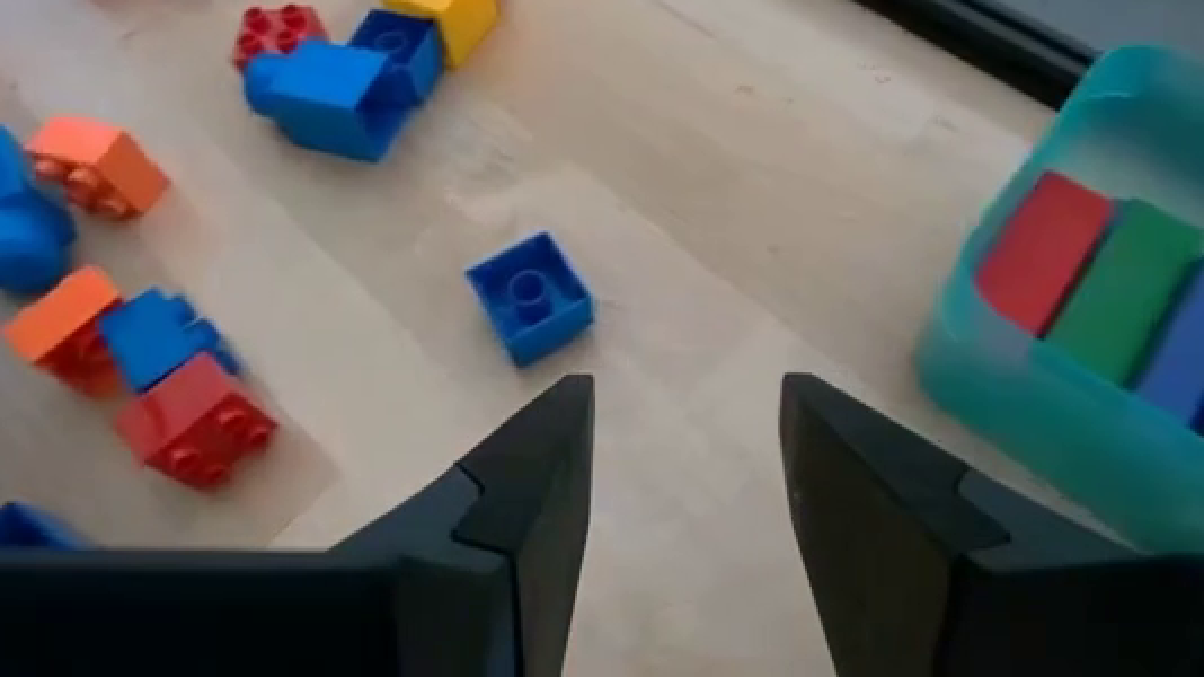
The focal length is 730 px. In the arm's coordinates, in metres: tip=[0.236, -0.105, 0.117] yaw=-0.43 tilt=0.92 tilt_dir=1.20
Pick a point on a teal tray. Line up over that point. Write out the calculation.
Teal tray: pixel (1155, 294)
Going straight down, the gripper lands at: (687, 564)
Error right in the image ~ 0.149 m
Error up in the image ~ 0.073 m
Image right, in the arm's axes = (cos(yaw), sin(yaw)) = (cos(-0.43), sin(-0.43)) = (0.909, -0.417)
Image up, in the arm's axes = (-sin(yaw), cos(yaw)) = (0.417, 0.909)
Move = error right * image right + error up * image up = 0.149 * (0.909, -0.417) + 0.073 * (0.417, 0.909) = (0.166, 0.004) m
Goal = tip + move = (0.236, -0.105) + (0.166, 0.004) = (0.402, -0.101) m
Length of the move = sqrt(0.166**2 + 0.004**2) = 0.166 m
Lined up already (within 0.02 m)? 0.166 >= 0.02, so no
